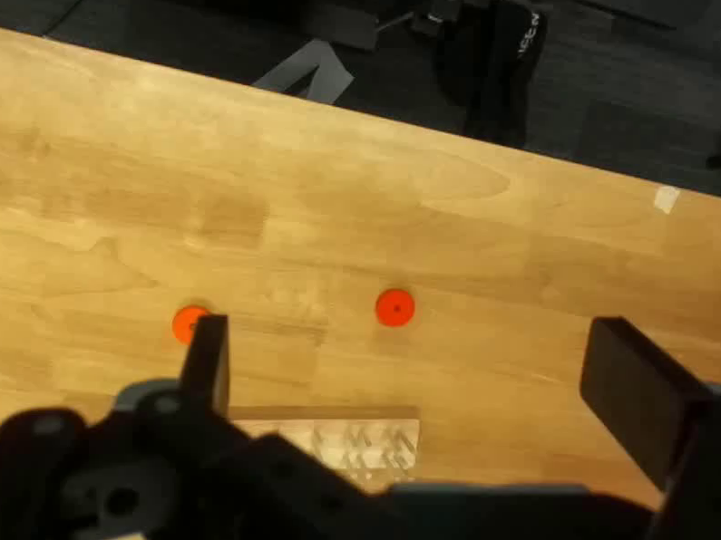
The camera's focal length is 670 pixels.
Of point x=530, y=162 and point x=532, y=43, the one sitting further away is point x=532, y=43.
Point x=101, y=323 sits 57.8 cm from the camera.
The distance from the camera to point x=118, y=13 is 125.5 cm.
